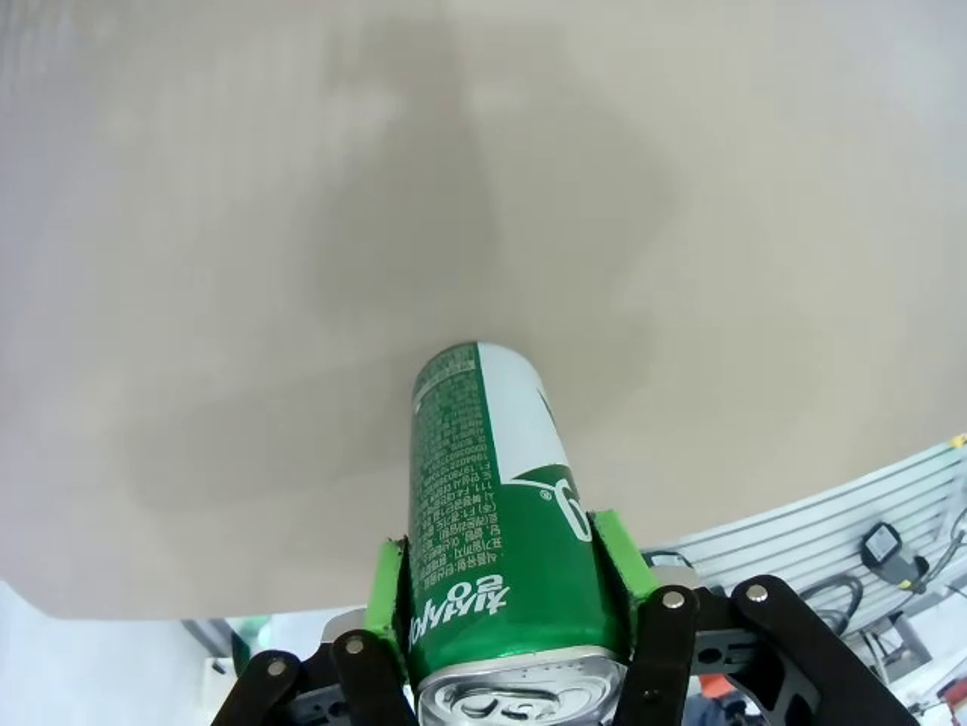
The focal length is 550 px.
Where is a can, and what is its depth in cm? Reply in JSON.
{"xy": [519, 642], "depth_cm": 10.0}
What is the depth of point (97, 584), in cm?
24.1
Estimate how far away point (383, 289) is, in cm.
18.8
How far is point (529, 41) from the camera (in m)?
0.153
